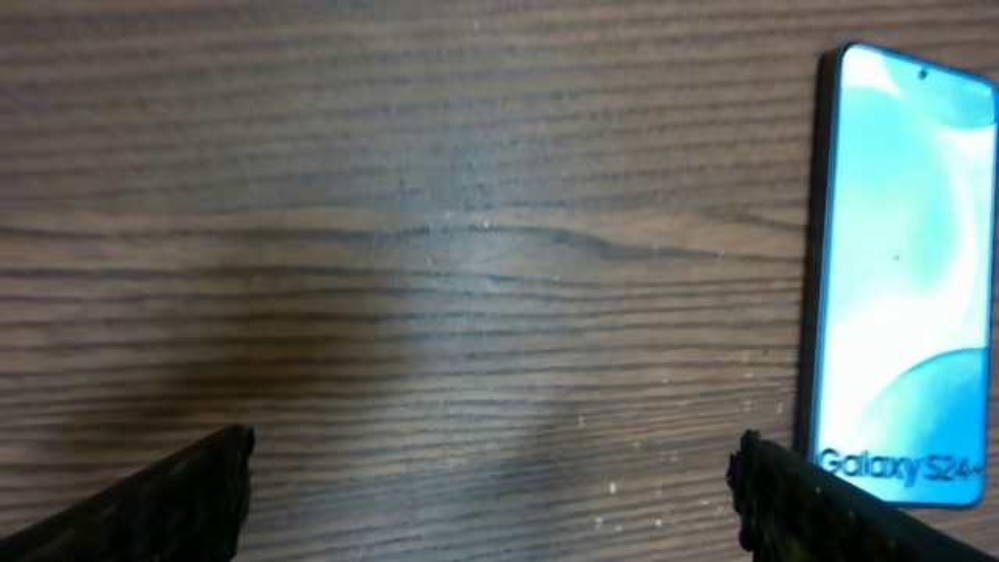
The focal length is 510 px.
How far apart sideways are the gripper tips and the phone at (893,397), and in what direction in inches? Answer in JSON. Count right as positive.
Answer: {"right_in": 5.3}
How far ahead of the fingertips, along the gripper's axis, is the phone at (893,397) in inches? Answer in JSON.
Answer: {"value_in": 2.6}
